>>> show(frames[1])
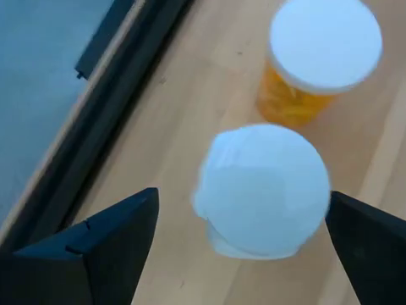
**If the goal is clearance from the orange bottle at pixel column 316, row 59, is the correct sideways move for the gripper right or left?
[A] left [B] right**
A

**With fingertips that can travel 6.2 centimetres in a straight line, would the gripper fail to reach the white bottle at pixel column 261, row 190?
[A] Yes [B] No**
B

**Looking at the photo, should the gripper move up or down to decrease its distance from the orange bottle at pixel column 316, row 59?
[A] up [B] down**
A

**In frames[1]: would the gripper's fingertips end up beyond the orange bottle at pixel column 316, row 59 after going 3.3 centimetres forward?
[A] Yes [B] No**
A

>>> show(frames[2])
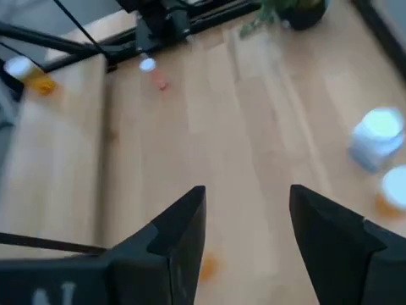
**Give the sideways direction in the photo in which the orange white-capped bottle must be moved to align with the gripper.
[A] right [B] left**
A

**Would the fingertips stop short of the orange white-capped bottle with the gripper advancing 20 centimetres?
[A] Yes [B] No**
A

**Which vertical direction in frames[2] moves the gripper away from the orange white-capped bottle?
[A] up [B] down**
B

